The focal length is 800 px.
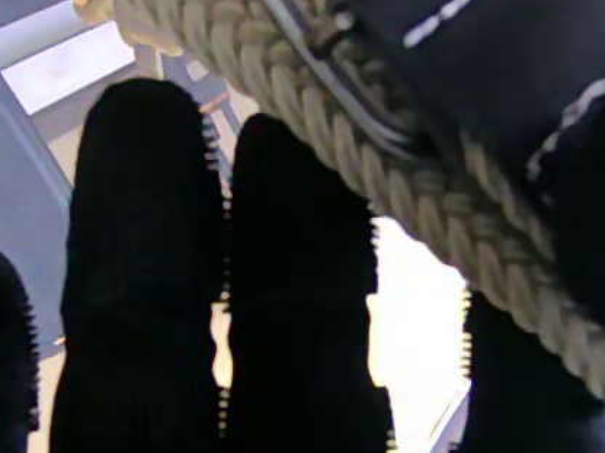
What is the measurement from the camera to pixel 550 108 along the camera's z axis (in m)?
0.089

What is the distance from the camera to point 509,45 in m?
0.091

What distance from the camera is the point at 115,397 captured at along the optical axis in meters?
0.095

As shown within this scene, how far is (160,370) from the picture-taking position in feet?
0.319

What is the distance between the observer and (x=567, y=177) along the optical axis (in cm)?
8.4

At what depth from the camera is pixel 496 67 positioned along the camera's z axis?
90 millimetres

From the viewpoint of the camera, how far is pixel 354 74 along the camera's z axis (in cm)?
10.2
